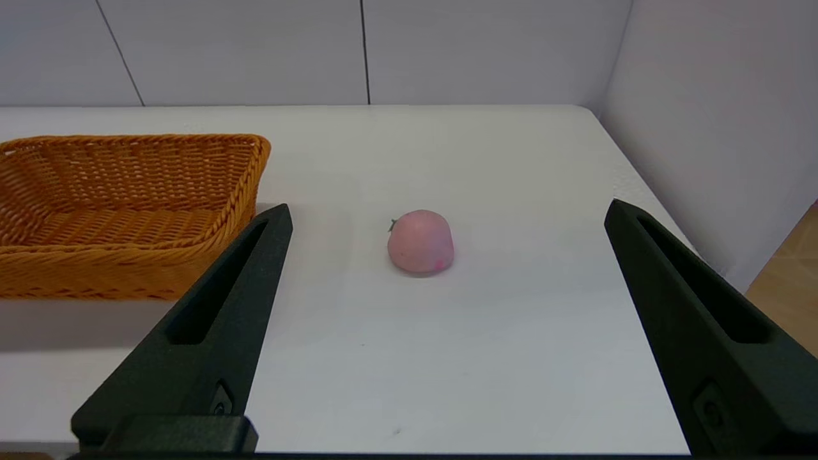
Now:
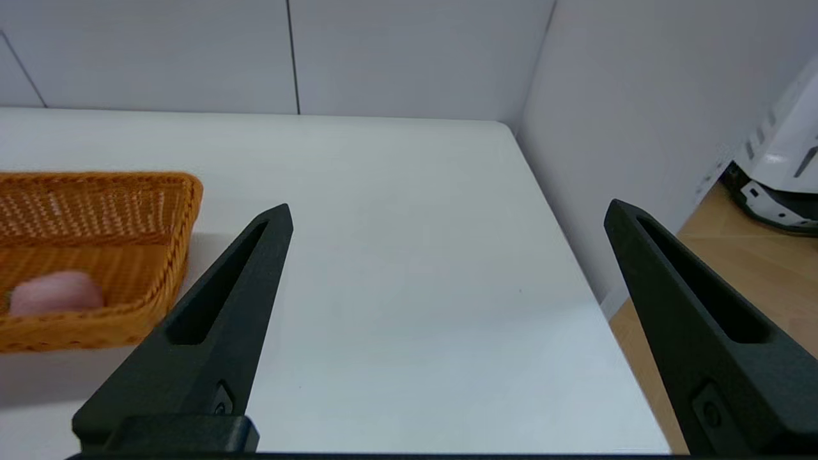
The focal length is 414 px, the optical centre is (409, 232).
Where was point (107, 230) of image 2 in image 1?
[181, 194]
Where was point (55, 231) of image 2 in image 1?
[135, 194]
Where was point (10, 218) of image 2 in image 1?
[99, 181]
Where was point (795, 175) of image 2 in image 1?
out of view
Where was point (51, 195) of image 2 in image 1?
[134, 158]
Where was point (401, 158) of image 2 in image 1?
[473, 138]
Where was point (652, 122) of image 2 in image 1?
[787, 51]
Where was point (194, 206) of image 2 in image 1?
[259, 166]
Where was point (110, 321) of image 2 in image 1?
[170, 255]
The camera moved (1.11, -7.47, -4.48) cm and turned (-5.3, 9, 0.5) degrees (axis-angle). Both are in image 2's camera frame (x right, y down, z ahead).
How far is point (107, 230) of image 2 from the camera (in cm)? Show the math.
In image 1: (181, 194)
Lens distortion: small
With the camera's turn undone = (181, 194) rotated by (5.3, -9, -0.5) degrees = (83, 151)
Shift in y = 151 - 230 = -79 px
Pixels from centre = 151 - 232 = -81 px
Depth = (focal length * move down - pixels from centre * move ahead) / shift = (414 * (-7.47) - (-81) * (-4.48)) / (-79) = (-3092.58 - 362.88) / (-79) = -3455.46 / (-79) = 43.7 cm
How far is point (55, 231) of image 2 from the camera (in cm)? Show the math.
In image 1: (135, 194)
Lens distortion: small
With the camera's turn undone = (135, 194) rotated by (5.3, -9, -0.5) degrees = (24, 150)
Shift in y = 150 - 231 = -81 px
Pixels from centre = 150 - 232 = -82 px
Depth = (focal length * move down - pixels from centre * move ahead) / shift = (414 * (-7.47) - (-82) * (-4.48)) / (-81) = (-3092.58 - 367.36) / (-81) = -3459.94 / (-81) = 42.7 cm
